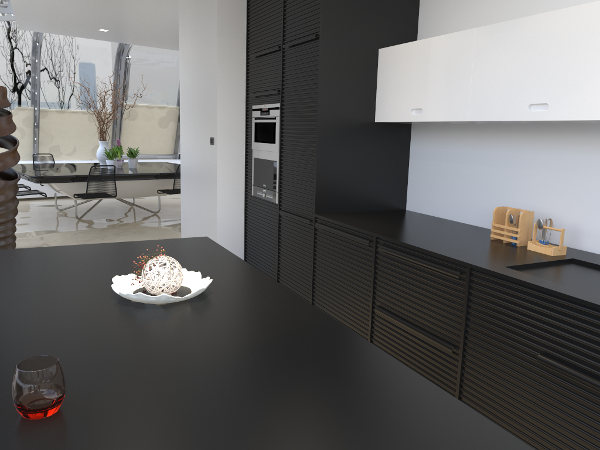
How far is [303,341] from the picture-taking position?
4.73 ft

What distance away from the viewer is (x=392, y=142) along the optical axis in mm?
3921

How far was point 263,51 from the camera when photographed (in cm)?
435

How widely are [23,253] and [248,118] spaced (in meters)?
2.82

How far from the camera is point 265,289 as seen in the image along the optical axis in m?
1.91

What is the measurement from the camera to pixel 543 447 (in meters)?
2.10

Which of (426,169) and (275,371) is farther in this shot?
(426,169)

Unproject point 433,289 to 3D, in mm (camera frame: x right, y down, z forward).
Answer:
(677, 326, 2639)

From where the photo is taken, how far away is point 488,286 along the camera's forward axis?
232 cm

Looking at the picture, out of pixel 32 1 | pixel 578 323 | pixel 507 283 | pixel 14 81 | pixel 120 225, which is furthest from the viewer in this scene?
pixel 14 81

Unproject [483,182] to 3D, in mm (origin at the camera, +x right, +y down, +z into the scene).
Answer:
(1186, -275, 3366)

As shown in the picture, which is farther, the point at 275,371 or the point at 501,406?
the point at 501,406

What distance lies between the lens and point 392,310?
2.96 m

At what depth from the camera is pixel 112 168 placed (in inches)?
282

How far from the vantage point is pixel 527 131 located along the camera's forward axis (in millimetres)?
3046

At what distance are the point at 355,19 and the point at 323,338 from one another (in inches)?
110

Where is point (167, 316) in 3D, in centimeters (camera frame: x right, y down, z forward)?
(-41, 28, 161)

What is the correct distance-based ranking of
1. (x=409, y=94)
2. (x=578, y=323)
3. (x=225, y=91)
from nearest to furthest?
1. (x=578, y=323)
2. (x=409, y=94)
3. (x=225, y=91)

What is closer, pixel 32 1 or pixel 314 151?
pixel 314 151

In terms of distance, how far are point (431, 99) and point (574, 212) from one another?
3.53 feet

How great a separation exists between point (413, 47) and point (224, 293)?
2.31 metres

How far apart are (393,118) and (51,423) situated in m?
3.06

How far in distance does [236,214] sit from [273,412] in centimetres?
397
